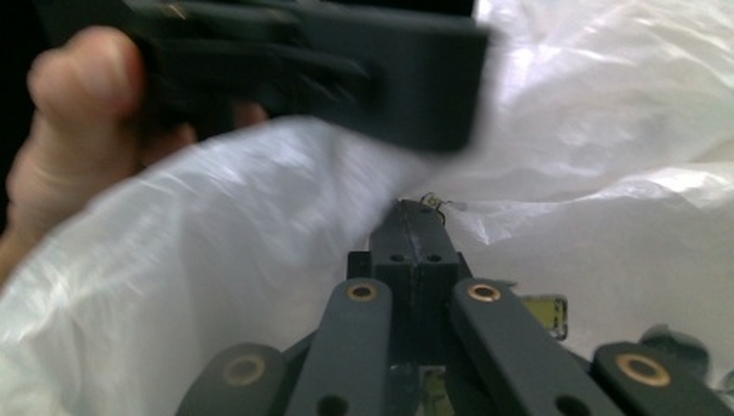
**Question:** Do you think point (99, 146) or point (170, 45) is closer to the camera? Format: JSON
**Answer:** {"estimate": "point (170, 45)"}

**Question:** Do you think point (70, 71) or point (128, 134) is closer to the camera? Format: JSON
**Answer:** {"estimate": "point (70, 71)"}

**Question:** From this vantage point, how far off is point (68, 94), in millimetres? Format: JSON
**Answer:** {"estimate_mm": 89}

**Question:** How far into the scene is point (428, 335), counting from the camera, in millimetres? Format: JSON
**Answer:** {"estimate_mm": 88}

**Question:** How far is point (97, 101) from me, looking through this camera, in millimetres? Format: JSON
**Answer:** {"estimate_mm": 89}

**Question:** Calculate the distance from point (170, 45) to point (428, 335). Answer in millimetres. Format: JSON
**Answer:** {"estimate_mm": 86}

